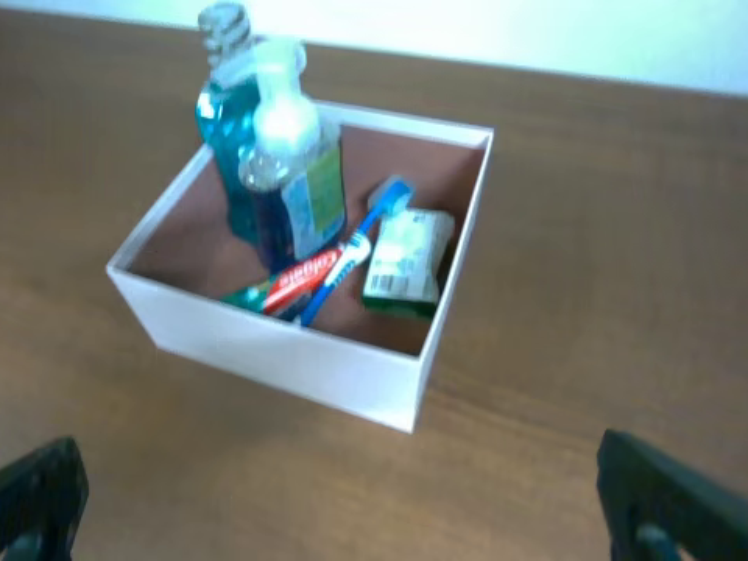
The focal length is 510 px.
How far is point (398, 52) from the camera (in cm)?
59.6
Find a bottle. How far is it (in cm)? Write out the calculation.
Location: (292, 164)
Edges: (279, 42), (298, 261)
Apparent size = sqrt((298 - 279)^2 + (261 - 42)^2) = 220 px
Physical size ≈ 15.4 cm
Depth = focal length * physical size / apparent size = 510 * 15.4 / 220 = 35.7 cm
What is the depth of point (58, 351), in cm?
37.9
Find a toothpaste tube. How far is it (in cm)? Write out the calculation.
Location: (278, 296)
Edges: (282, 273), (299, 311)
Apparent size = sqrt((299 - 282)^2 + (311 - 273)^2) = 42 px
Physical size ≈ 3.1 cm
Depth = focal length * physical size / apparent size = 510 * 3.1 / 42 = 37.6 cm
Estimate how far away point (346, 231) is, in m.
0.43
